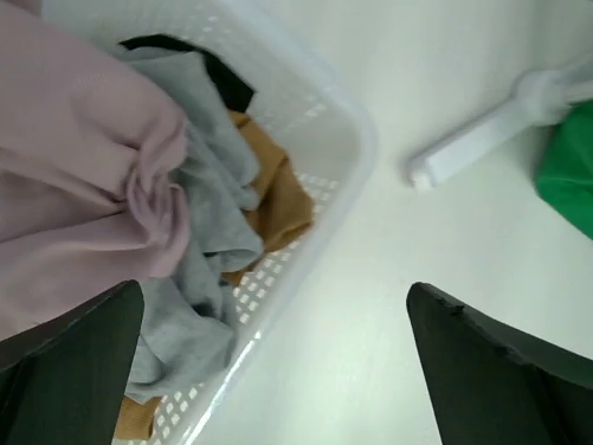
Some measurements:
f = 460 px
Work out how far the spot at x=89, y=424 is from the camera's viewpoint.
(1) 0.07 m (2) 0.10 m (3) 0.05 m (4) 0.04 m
2
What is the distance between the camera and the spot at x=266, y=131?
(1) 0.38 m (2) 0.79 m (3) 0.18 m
1
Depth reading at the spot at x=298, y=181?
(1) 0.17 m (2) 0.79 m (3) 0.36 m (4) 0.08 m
3
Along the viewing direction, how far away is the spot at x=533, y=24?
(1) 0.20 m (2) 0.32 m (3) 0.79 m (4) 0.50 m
4
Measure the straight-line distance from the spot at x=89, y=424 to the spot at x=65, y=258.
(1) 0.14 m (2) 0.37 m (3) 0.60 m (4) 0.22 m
1
